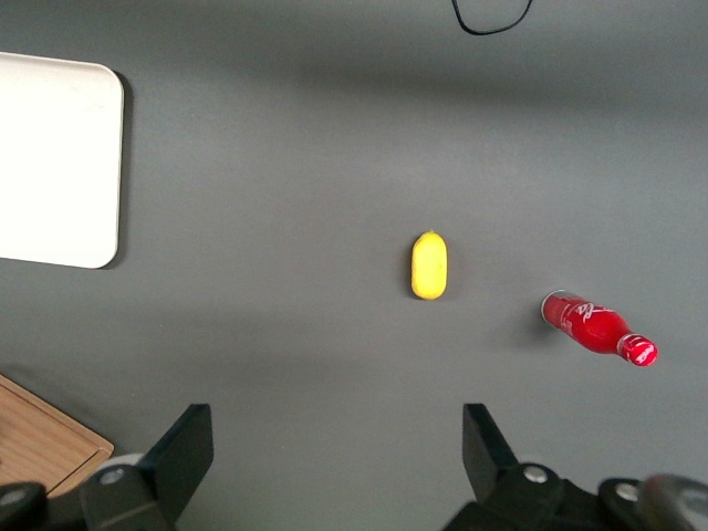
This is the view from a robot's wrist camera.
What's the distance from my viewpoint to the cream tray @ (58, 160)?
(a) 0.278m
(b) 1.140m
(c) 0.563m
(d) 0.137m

c

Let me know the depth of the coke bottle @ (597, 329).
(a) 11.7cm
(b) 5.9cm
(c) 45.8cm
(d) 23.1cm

c

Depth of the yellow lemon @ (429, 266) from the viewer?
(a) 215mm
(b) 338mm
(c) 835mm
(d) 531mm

d

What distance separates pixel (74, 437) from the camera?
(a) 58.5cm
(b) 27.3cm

a

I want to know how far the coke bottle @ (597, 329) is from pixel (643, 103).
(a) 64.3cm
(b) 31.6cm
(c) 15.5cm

b

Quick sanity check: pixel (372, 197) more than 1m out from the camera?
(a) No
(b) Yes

a

